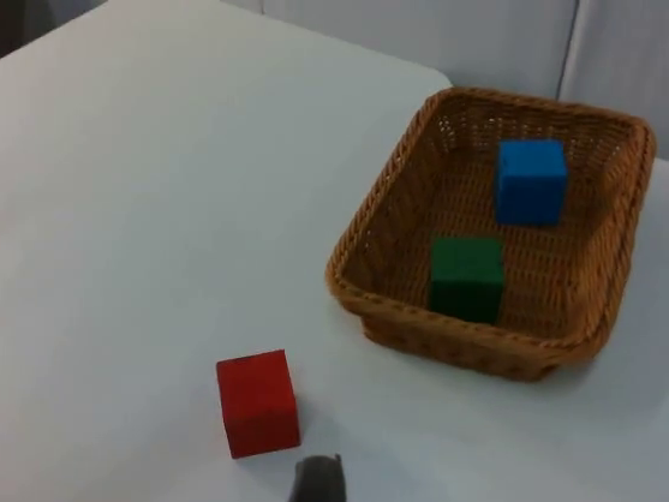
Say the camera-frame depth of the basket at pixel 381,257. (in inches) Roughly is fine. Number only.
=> 23
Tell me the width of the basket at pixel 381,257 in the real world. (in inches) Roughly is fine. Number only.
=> 8
